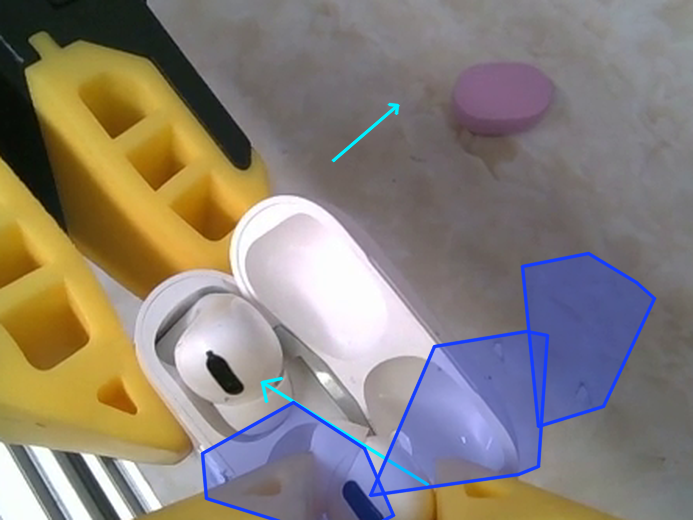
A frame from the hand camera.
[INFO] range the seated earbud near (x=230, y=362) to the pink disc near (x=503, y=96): 13 inches
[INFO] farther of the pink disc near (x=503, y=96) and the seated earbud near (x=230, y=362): The pink disc
